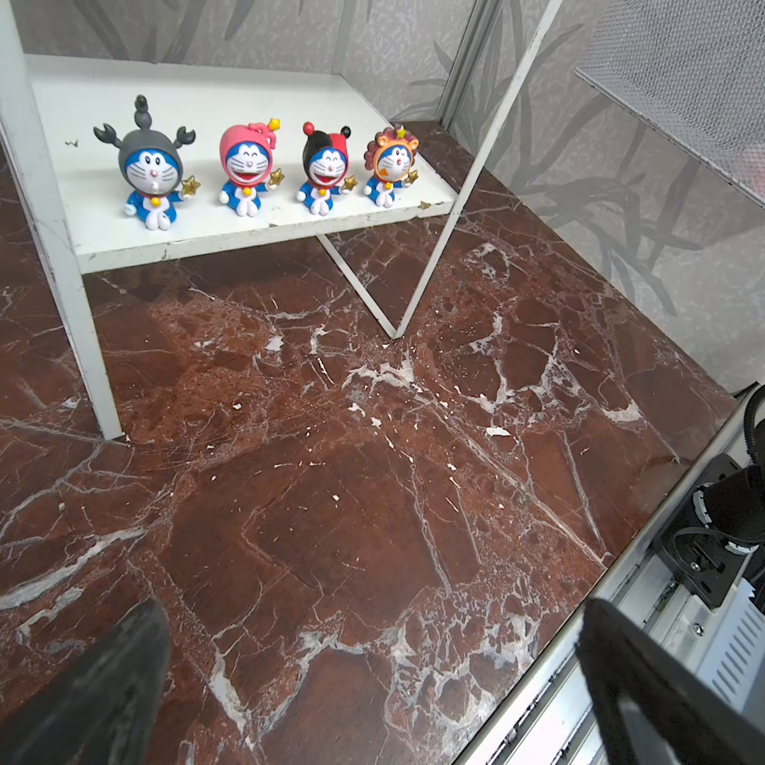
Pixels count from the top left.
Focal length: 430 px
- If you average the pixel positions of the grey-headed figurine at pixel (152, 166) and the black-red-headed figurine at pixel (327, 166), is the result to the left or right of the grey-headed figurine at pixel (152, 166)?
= right
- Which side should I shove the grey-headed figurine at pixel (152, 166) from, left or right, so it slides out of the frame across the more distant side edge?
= left
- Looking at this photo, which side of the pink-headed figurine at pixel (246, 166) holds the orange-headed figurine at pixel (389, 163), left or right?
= right
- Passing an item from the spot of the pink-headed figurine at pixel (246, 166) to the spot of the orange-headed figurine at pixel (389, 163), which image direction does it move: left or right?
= right
